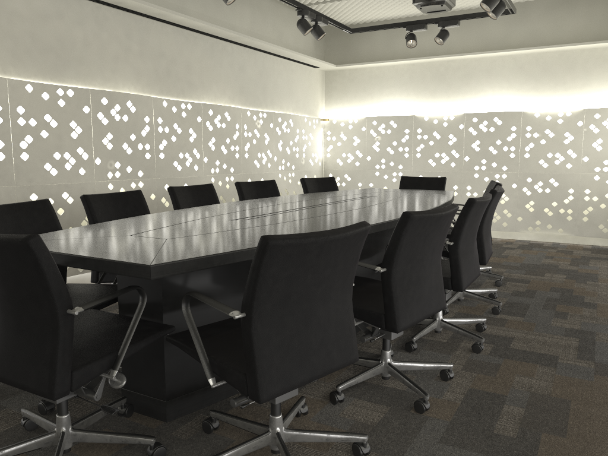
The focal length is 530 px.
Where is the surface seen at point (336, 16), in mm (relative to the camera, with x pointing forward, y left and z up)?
(5951, -366, 2386)

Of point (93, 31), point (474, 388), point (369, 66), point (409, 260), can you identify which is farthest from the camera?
point (369, 66)

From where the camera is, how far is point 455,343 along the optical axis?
268cm

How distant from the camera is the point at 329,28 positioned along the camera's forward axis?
22.1ft

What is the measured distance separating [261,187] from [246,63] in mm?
1920

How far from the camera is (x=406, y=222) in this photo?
6.01 feet

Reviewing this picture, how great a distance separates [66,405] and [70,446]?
14cm

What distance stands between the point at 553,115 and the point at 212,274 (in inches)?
188

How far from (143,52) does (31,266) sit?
10.7 ft

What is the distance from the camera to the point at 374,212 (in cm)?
272

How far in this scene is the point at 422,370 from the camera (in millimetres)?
2349

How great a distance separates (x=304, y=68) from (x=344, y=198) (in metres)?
3.28

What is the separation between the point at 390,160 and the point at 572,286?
119 inches

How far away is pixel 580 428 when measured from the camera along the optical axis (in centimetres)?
184

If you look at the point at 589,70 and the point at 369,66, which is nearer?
the point at 589,70

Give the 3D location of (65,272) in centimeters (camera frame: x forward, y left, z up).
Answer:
(239, 108, -20)

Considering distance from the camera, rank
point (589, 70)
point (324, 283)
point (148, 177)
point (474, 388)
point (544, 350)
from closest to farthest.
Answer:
point (324, 283) → point (474, 388) → point (544, 350) → point (148, 177) → point (589, 70)

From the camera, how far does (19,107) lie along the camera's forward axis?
3.32 metres

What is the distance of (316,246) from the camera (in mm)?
1376

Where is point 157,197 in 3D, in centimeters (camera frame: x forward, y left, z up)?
(433, 120, 25)

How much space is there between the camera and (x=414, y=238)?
1902mm

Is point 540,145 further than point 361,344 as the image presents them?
Yes

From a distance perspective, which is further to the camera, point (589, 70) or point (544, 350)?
point (589, 70)
